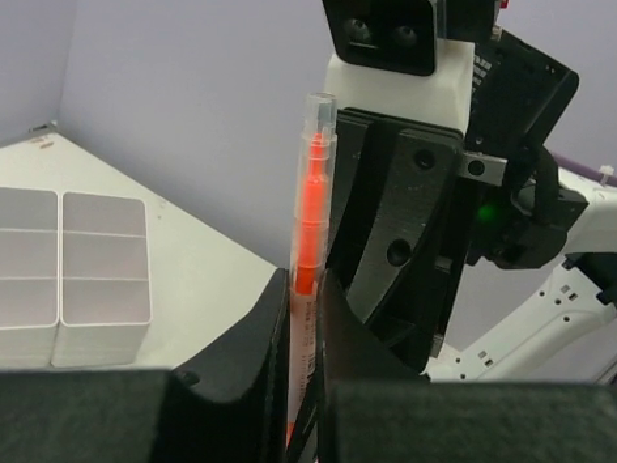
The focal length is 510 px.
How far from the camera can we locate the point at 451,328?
0.83 m

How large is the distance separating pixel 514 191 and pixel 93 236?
47.2 cm

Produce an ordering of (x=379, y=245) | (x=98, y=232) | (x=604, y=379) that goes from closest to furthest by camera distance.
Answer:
(x=379, y=245) < (x=98, y=232) < (x=604, y=379)

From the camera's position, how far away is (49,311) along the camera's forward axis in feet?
1.76

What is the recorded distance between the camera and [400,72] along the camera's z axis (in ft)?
0.61

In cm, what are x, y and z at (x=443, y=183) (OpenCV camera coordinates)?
(4.6, -1.6, 17.2)

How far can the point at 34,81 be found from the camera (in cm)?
86.8

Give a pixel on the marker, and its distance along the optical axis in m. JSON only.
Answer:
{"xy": [313, 217], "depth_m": 0.133}

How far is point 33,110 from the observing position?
2.956ft

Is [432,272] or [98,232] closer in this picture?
[432,272]

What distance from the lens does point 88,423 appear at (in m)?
0.04

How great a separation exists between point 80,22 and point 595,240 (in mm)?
868

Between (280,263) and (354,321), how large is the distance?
2.640 feet

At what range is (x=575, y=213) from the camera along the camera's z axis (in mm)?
316

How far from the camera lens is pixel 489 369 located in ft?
1.66

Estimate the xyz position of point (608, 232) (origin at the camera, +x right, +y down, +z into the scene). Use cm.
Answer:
(22.8, 0.1, 37.6)

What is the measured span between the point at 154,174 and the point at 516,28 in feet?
2.11

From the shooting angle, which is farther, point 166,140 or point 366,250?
point 166,140
